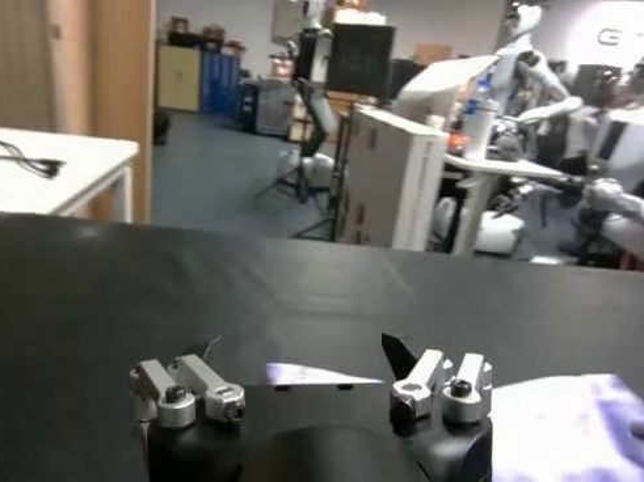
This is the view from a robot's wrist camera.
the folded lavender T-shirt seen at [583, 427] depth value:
368 mm
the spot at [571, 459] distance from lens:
332 mm
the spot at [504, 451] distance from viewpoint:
323 mm
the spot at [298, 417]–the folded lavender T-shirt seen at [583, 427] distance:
319 mm
